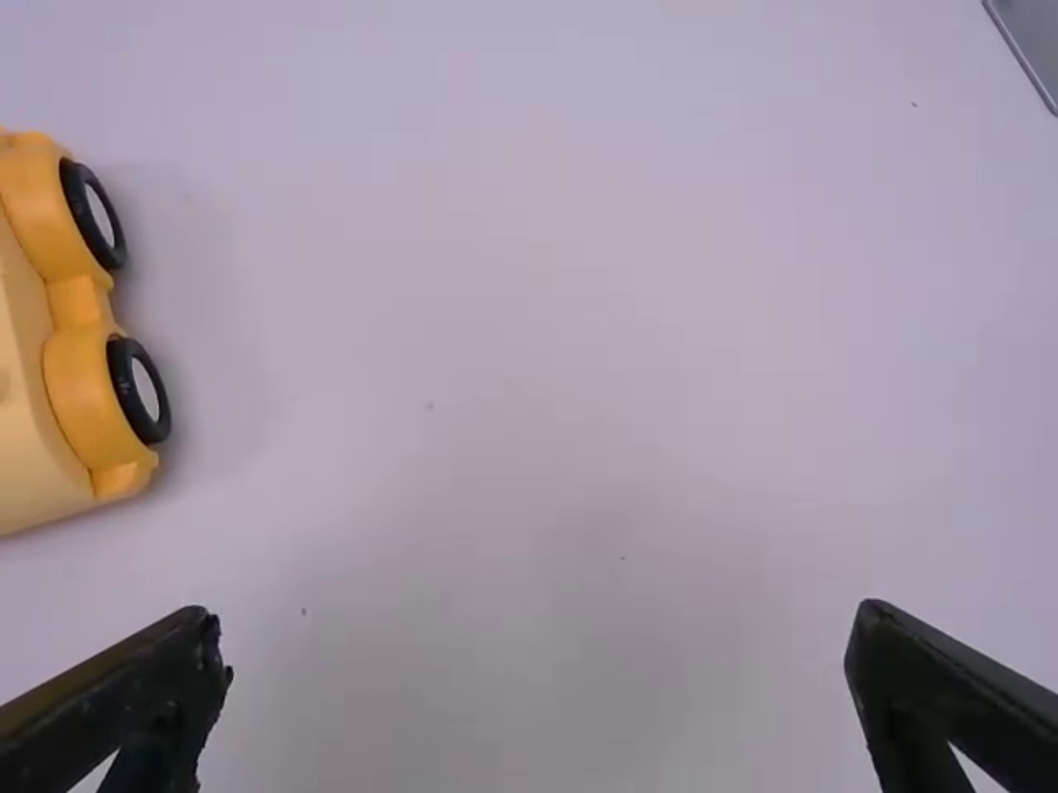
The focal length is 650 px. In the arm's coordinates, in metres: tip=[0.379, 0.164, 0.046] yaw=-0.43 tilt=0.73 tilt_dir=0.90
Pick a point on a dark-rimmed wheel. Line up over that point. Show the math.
Dark-rimmed wheel: at (90, 205)
Spot straight below the gripper: (474, 611)
Error right in the picture ≈ -0.097 m
Error up in the picture ≈ 0.095 m
Picture right, in the arm's axes = (cos(yaw), sin(yaw)) = (cos(-0.43), sin(-0.43)) = (0.909, -0.417)
Picture up, in the arm's axes = (-sin(yaw), cos(yaw)) = (0.417, 0.909)
Move = error right × picture right + error up × picture up = -0.097 × (0.909, -0.417) + 0.095 × (0.417, 0.909) = (-0.049, 0.127) m
New position = tip + move = (0.379, 0.164) + (-0.049, 0.127) = (0.330, 0.291) m
Distance to move = √((-0.049)² + 0.127²) = 0.136 m
Lined up to begin with (within 0.02 m)? 0.136 ≥ 0.02, so no
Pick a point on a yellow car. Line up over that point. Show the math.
Yellow car: at (83, 392)
Spot straight below the gripper: (474, 611)
Error right in the picture ≈ -0.087 m
Error up in the picture ≈ 0.047 m
Picture right, in the arm's axes = (cos(yaw), sin(yaw)) = (cos(-0.43), sin(-0.43)) = (0.909, -0.417)
Picture up, in the arm's axes = (-sin(yaw), cos(yaw)) = (0.417, 0.909)
Move = error right × picture right + error up × picture up = -0.087 × (0.909, -0.417) + 0.047 × (0.417, 0.909) = (-0.059, 0.079) m
New position = tip + move = (0.379, 0.164) + (-0.059, 0.079) = (0.320, 0.243) m
Distance to move = √((-0.059)² + 0.079²) = 0.099 m
Lined up to begin with (within 0.02 m)? 0.099 ≥ 0.02, so no
